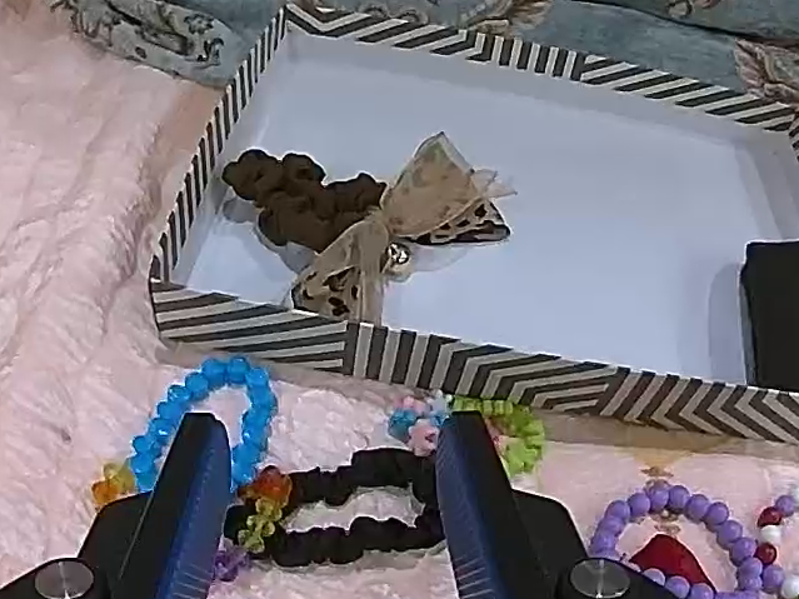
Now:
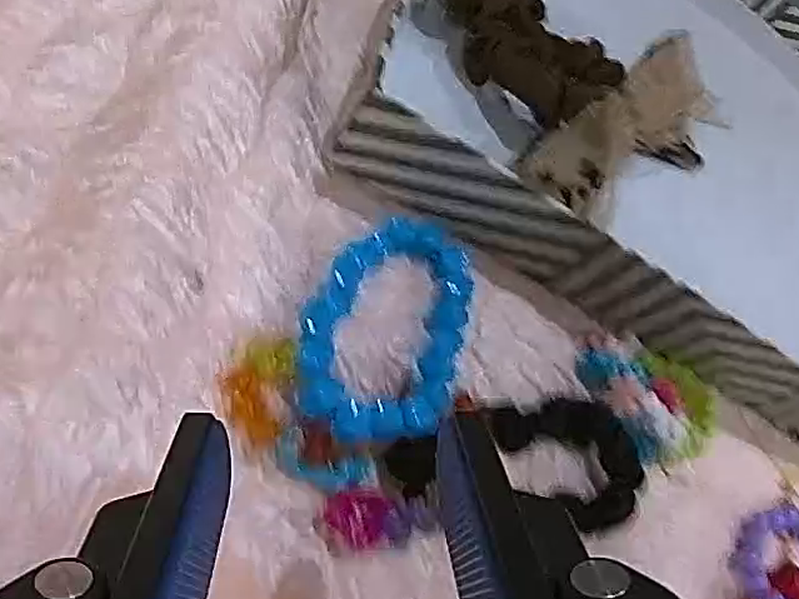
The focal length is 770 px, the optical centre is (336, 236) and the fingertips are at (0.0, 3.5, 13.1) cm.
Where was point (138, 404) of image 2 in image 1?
[28, 515]
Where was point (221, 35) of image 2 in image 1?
[65, 276]
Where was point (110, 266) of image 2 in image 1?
[0, 436]
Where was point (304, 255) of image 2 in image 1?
[147, 404]
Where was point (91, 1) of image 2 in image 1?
out of view
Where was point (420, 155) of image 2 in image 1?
[206, 313]
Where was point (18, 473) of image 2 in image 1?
out of view
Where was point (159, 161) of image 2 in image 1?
[26, 367]
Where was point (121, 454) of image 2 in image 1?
[20, 545]
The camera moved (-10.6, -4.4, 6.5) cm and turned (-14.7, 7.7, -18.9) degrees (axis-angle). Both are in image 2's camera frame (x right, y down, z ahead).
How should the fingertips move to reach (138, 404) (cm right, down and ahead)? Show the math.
In image 1: (28, 515)
Lens distortion: too large to triangulate
Depth by eye ≈ 16.0 cm
Right of the camera ≈ -4.3 cm
Down from the camera ≈ 3.6 cm
Offset = (right, down, depth) − fingertips = (-4.3, 3.6, 16.0) − (0.0, 3.5, 13.1) = (-4.3, 0.1, 2.9) cm
Between the fingers? no
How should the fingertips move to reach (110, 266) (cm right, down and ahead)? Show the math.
In image 1: (0, 436)
Lens distortion: too large to triangulate
Depth by eye ≈ 16.8 cm
Right of the camera ≈ -5.1 cm
Down from the camera ≈ 0.7 cm
Offset = (right, down, depth) − fingertips = (-5.1, 0.7, 16.8) − (0.0, 3.5, 13.1) = (-5.1, -2.8, 3.7) cm
Between the fingers? no
